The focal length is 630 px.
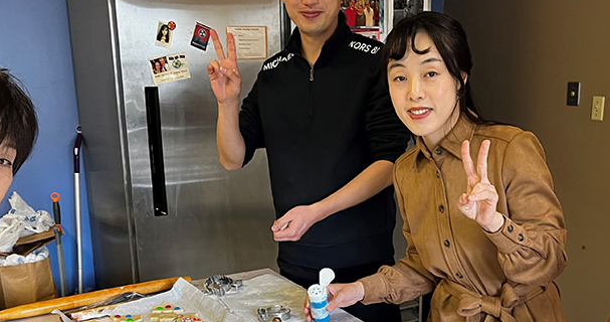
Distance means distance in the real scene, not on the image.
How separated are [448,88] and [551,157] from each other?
203 cm

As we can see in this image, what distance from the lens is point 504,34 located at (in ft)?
11.3

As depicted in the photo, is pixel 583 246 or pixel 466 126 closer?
pixel 466 126

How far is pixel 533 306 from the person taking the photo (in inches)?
54.9

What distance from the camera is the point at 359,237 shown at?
192 centimetres

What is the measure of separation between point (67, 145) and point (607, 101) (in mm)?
2561

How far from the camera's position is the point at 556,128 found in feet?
10.5

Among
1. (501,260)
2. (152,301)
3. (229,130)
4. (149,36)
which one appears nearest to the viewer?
(501,260)

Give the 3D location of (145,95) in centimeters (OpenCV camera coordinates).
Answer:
(-65, -27, 260)

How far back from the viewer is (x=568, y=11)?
3.05m

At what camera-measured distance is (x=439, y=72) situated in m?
1.44

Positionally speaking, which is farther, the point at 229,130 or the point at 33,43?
the point at 33,43

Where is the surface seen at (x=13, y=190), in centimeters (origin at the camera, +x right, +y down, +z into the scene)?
(-134, 14, 295)

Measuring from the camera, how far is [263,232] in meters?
2.95

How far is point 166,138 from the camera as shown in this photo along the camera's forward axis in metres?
2.67

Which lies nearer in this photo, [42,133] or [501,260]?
[501,260]

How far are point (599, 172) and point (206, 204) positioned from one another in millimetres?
1871

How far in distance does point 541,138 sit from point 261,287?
2106 mm

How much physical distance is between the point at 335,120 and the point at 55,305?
0.93m

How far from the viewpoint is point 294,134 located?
1972mm

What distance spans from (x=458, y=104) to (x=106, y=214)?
1925 mm

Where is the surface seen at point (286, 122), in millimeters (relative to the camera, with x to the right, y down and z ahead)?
(-56, -121, 1988)

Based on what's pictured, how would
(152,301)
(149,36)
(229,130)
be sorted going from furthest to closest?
(149,36)
(229,130)
(152,301)
